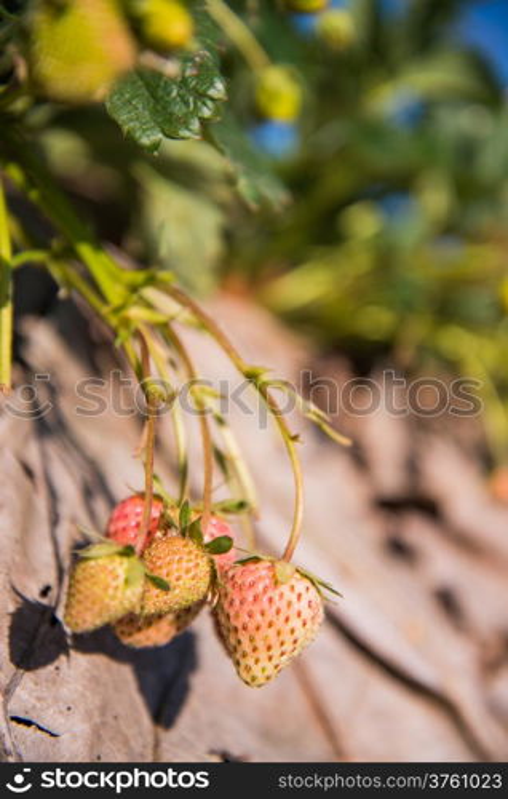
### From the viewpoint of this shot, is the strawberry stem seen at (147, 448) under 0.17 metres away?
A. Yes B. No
B.

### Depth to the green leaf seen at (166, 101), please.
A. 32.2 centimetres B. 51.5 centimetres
A.

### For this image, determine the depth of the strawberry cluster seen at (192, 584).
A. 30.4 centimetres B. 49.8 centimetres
A.

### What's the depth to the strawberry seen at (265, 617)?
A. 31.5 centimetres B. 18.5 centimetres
A.

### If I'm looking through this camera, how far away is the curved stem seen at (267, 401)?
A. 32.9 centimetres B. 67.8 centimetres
A.

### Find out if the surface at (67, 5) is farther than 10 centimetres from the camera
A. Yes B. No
A.

